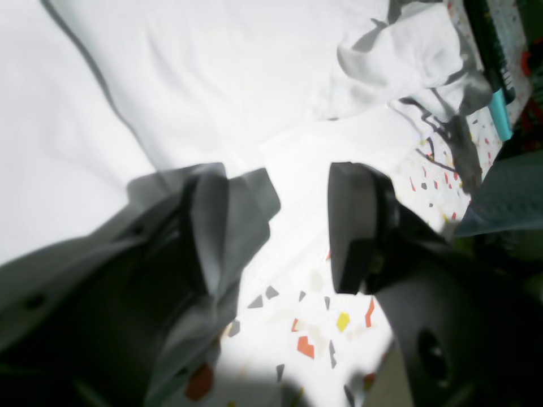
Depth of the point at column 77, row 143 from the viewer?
About 11.8 cm from the camera.

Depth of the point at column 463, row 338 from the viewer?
About 5.8 cm from the camera.

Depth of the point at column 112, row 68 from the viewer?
About 12.3 cm from the camera.

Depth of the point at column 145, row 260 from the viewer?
About 7.6 cm from the camera.

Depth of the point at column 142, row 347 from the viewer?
About 7.7 cm from the camera.

